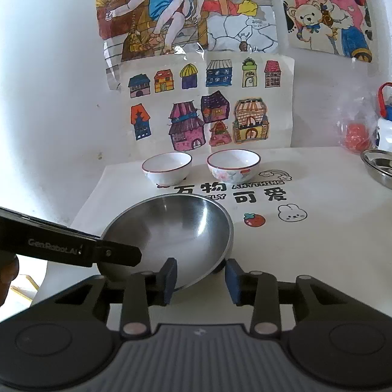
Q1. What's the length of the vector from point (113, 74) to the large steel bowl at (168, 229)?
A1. It comes to 38.5 centimeters.

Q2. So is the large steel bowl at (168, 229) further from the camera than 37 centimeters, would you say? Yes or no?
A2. No.

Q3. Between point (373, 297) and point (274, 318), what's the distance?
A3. The distance is about 17.8 centimeters.

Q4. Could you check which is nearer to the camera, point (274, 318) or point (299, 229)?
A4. Point (274, 318) is the nearer one.

